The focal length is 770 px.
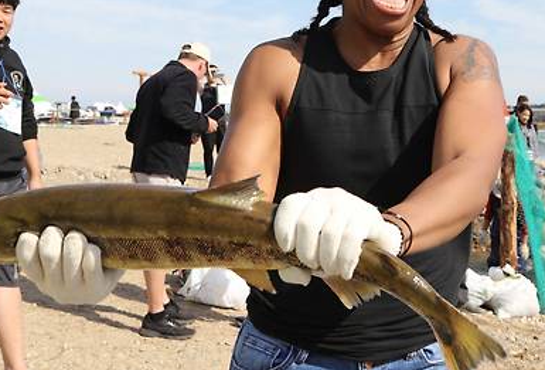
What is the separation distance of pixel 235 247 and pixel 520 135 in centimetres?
965

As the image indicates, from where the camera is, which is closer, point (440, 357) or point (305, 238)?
point (305, 238)

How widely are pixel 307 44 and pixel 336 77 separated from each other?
0.57ft

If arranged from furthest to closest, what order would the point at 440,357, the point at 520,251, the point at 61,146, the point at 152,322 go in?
1. the point at 61,146
2. the point at 520,251
3. the point at 152,322
4. the point at 440,357

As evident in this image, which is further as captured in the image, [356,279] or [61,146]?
[61,146]

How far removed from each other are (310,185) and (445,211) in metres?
0.43

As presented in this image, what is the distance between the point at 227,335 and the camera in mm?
7101

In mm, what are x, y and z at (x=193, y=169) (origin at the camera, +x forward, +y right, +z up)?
(21191, -2172, 431)

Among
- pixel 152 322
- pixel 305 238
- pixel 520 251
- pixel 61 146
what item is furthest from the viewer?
pixel 61 146

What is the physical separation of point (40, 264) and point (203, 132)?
15.6ft

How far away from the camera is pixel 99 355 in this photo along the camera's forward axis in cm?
635

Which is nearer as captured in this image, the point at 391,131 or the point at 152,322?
the point at 391,131

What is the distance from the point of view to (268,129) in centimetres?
238

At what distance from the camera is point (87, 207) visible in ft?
7.29

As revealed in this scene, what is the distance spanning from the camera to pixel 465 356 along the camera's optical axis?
196 cm

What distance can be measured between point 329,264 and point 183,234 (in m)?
0.46

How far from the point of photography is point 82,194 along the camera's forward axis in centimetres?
226

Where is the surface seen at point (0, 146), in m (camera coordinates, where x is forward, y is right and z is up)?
(5.25, -1.84, 0.26)

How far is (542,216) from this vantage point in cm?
1126

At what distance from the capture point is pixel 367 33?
2.44 m

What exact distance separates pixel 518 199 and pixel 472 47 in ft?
32.0

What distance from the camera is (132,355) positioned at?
645 centimetres

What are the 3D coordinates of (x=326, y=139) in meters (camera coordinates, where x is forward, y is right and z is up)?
(2.33, 0.16, 0.14)
